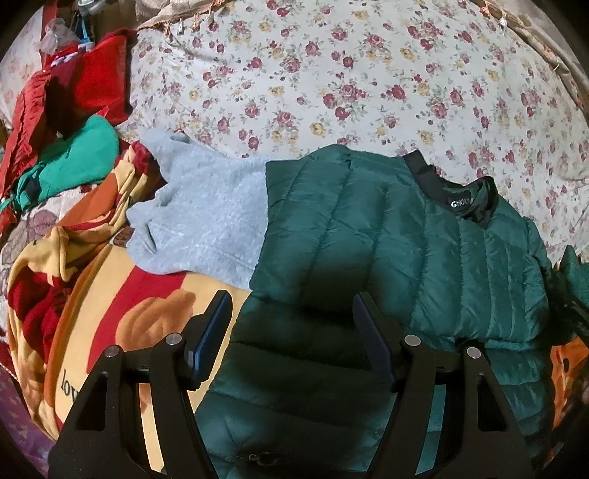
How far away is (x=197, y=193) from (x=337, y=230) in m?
0.216

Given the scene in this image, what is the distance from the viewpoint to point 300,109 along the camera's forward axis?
0.321 metres

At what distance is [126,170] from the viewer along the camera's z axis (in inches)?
11.38

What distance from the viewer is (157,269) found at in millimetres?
225

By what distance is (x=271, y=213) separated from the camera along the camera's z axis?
23.3cm

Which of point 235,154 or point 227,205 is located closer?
point 227,205

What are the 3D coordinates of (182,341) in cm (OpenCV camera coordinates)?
(-4.1, 3.8, 7.3)

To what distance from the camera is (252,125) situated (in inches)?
13.37

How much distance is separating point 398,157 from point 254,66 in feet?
0.994

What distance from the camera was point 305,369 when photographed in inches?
5.91

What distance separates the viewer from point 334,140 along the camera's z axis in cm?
31.7

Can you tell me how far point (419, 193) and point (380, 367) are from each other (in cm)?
24.2

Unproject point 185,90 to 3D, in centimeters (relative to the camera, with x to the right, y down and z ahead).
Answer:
(-21.4, -30.3, 34.7)

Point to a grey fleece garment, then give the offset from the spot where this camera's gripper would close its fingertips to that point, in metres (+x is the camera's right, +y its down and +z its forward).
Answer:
[206, 221], offset (-0.097, -0.058, 0.118)

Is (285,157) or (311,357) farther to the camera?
(285,157)

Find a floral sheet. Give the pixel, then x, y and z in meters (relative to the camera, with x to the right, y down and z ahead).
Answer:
(331, 81), at (0.064, -0.256, 0.295)

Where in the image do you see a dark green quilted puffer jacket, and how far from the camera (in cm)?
(387, 236), 20.6 cm

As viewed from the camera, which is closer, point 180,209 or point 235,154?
point 180,209

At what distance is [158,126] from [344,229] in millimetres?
435

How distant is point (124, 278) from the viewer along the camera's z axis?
0.227m
